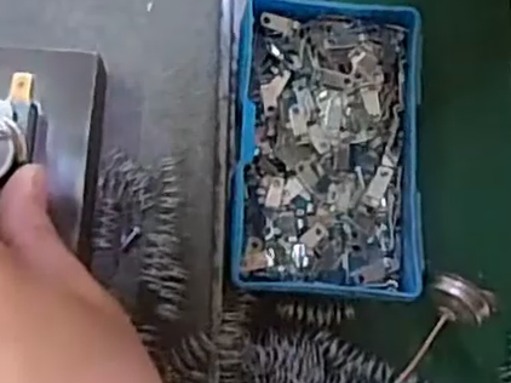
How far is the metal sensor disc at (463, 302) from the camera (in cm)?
28.8
